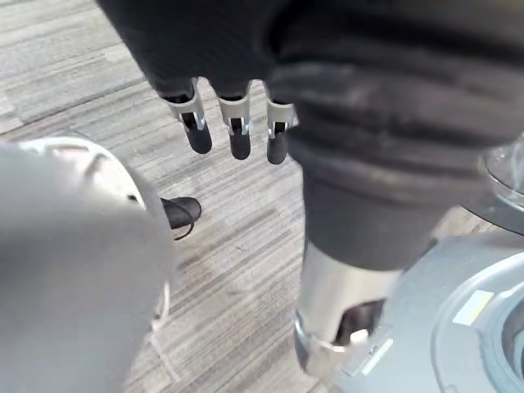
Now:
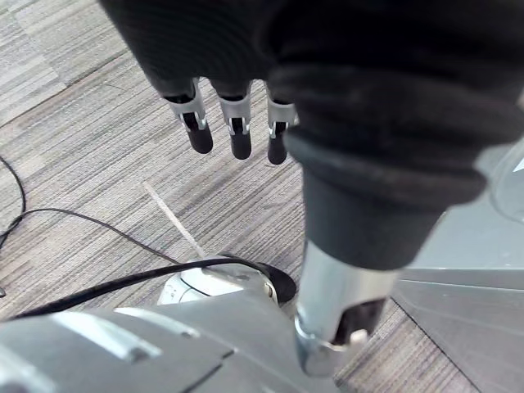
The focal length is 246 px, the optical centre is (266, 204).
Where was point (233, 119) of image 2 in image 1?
on the gripper
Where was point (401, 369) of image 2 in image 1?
out of view
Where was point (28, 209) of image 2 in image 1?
out of view
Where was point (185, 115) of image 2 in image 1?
on the gripper
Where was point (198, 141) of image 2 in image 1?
on the gripper
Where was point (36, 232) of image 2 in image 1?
out of view
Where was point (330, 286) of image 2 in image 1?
on the gripper
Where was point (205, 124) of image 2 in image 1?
on the gripper
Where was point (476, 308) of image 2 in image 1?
out of view
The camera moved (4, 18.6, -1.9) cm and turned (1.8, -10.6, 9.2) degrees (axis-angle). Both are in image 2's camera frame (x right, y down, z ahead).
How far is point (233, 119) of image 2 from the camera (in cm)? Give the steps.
Same point in image 1: it moves with the camera, so can't triangulate
Depth by eye ~ 16.6 cm
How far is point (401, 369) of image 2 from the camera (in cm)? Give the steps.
Same point in image 1: out of view, so can't triangulate
Depth by eye ~ 50.5 cm
